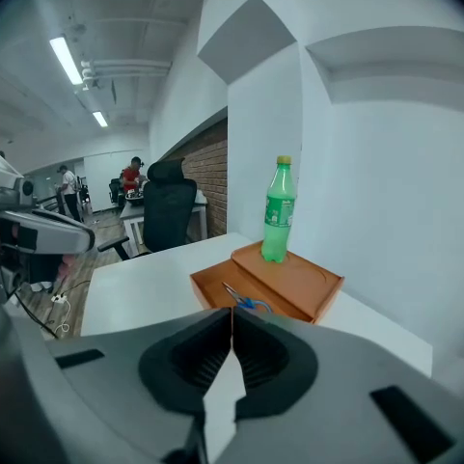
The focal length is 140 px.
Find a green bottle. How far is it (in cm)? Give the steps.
Position in the image: (281, 194)
Endpoints: (266, 207), (292, 210)
Apparent span = sqrt((292 - 266)**2 + (210 - 207)**2) = 26 px
Actual span ~ 5.4 cm
Depth = focal length * actual span / apparent span = 140 * 5.4 / 26 = 29.1 cm
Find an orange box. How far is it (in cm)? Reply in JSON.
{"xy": [297, 288], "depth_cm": 26.0}
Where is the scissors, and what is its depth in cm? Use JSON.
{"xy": [246, 302], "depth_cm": 29.8}
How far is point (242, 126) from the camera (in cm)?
50.7
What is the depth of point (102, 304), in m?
0.268
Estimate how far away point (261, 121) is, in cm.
42.1
